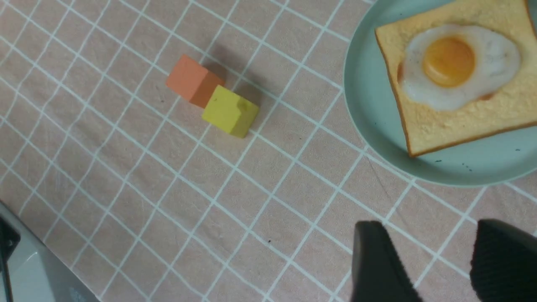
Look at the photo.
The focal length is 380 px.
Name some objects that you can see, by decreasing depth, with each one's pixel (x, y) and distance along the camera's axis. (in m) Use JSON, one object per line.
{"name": "orange cube", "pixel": [188, 79], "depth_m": 0.360}
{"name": "yellow cube", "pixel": [226, 110], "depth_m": 0.345}
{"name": "light green plate", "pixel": [371, 103], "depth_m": 0.340}
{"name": "fried egg", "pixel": [447, 67], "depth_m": 0.301}
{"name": "bread slice", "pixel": [514, 106], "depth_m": 0.290}

